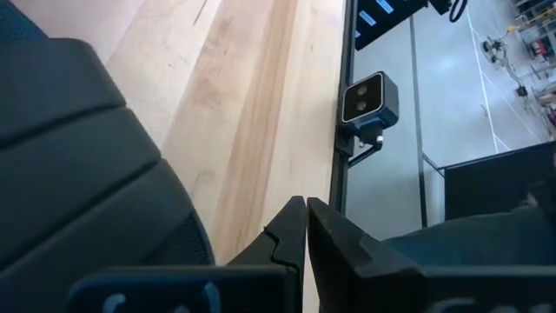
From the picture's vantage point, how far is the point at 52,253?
11.6 centimetres

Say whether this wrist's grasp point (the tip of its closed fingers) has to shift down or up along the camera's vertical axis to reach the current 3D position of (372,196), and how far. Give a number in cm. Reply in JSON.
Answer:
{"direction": "down", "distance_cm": 19.0}

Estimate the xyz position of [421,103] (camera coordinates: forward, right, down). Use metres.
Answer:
(2.283, 1.153, -0.457)

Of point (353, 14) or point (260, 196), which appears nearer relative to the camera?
point (260, 196)

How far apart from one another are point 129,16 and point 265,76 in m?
0.107

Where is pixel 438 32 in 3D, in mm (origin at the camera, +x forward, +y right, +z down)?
(2988, 1693, -1356)

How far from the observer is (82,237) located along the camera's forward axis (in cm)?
12.2

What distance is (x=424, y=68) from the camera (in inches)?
98.65

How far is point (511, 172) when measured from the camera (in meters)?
1.688

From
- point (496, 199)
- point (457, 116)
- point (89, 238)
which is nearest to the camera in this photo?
point (89, 238)

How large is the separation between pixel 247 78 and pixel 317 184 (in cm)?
10.6

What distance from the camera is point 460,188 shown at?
1.933m

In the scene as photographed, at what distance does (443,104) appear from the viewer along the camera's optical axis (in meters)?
2.555

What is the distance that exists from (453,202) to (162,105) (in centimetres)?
218.3

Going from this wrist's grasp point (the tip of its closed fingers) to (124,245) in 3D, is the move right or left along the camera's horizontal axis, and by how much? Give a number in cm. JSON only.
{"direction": "left", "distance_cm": 8.3}

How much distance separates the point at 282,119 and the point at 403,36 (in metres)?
2.623

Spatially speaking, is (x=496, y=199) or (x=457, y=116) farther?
(x=457, y=116)

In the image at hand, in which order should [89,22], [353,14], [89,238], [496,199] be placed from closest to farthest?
[89,238] < [89,22] < [353,14] < [496,199]

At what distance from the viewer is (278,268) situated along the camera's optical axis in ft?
0.116

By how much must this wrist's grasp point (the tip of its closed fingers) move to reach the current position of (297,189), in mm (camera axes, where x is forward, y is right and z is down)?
(118, 4, 6)

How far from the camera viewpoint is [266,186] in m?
0.210

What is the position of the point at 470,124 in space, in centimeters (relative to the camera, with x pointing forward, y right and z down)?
(283.3, 193.1, -34.9)

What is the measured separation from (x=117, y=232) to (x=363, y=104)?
21.2 cm

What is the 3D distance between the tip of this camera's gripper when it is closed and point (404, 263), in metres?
0.053

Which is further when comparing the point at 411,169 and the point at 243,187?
the point at 411,169

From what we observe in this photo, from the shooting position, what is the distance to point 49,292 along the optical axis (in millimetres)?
112

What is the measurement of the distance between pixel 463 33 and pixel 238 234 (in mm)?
4379
